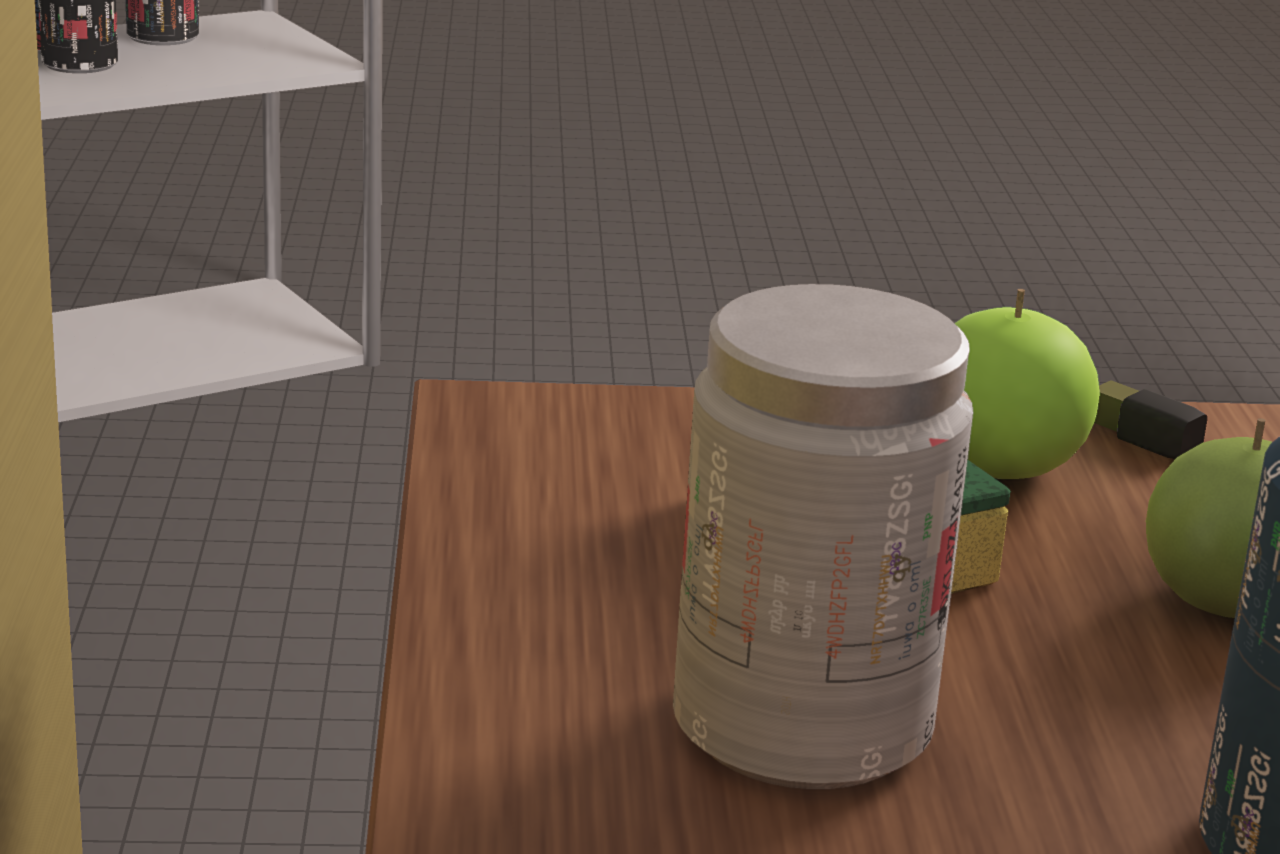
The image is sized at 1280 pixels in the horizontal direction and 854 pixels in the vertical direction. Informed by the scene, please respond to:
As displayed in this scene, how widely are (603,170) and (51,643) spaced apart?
2.272m

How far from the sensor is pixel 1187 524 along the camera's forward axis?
2.388 feet

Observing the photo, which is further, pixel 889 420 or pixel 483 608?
pixel 483 608

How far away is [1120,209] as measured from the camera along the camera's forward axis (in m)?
3.092

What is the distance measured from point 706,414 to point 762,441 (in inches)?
0.87

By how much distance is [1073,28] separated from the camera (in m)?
3.957

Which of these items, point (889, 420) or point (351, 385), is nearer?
point (889, 420)

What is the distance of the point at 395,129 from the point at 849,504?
2.705 metres

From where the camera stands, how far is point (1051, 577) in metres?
0.770

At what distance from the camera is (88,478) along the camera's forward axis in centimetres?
220.5

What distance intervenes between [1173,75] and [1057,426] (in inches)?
119.95

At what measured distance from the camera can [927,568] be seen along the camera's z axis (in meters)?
0.624

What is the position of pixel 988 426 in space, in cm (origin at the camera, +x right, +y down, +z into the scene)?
(12.1, 0.0, 80.6)

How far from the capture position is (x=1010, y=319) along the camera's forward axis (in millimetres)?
819

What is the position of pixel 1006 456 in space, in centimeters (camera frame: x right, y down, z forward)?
(12.8, 1.0, 81.1)

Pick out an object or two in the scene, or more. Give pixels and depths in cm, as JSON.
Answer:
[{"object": "plug", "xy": [1150, 419], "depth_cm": 85.9}]

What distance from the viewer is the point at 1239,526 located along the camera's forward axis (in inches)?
28.31

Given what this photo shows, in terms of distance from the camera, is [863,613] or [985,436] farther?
[985,436]
